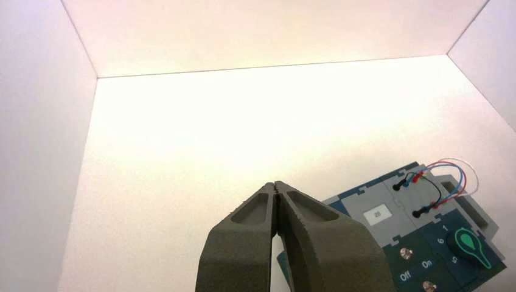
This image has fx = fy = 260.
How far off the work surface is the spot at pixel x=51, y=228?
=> 0.05 m
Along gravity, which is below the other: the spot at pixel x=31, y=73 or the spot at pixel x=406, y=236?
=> the spot at pixel x=406, y=236
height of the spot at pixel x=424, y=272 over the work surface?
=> 0.09 m
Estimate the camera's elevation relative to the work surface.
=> 0.53 m
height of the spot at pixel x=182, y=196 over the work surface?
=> 0.00 m
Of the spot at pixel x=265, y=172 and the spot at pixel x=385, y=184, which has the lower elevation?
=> the spot at pixel x=265, y=172
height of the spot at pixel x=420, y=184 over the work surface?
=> 0.09 m
